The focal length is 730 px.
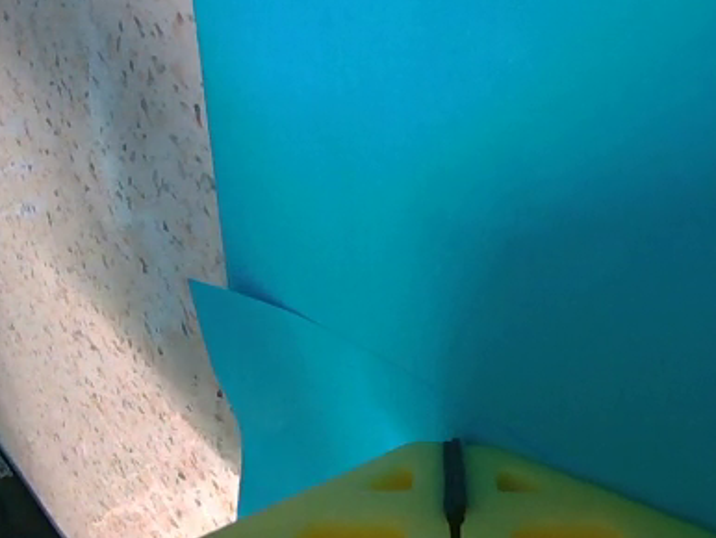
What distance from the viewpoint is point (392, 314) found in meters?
0.095

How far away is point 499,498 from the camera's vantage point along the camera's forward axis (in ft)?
0.243

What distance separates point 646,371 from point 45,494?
0.358 meters

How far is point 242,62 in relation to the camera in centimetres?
10.3

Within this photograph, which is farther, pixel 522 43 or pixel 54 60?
pixel 54 60

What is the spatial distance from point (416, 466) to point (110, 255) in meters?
0.116

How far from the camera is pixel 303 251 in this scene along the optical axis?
0.107 meters

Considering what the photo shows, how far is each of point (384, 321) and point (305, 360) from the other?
25 millimetres

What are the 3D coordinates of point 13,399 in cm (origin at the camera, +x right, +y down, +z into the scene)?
(-15.0, 5.7, 34.4)

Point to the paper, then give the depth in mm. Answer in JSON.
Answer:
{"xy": [631, 93], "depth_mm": 58}

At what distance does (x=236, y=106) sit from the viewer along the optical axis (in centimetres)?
10.9

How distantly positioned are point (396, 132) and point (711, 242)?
38 millimetres

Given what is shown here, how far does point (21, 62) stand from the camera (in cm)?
18.1

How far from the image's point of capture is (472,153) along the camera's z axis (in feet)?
0.243

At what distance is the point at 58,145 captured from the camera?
180mm

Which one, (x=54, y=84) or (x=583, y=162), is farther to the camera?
(x=54, y=84)

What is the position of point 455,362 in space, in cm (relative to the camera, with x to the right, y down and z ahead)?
(1.2, 1.1, 8.9)

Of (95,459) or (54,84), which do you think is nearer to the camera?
(54,84)
